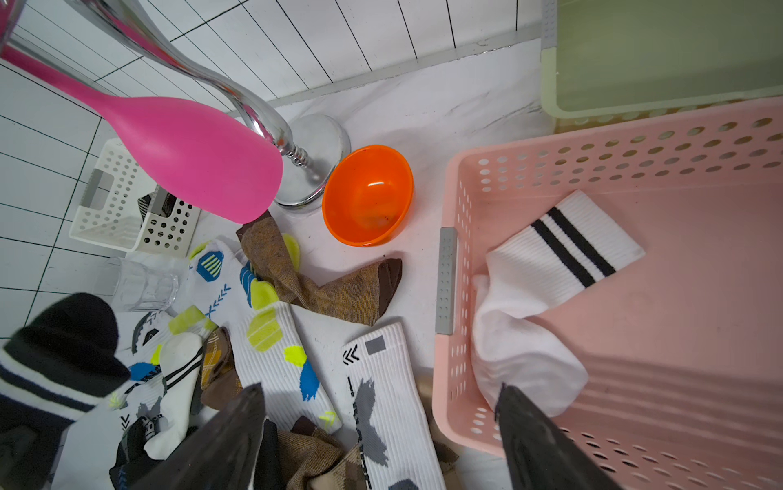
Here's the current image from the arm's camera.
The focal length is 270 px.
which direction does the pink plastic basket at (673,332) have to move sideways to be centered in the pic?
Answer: left
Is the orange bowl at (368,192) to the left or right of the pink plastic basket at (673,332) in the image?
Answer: left
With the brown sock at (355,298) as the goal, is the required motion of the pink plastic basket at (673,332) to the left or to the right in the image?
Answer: left
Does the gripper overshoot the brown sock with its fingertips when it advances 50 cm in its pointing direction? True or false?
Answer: True
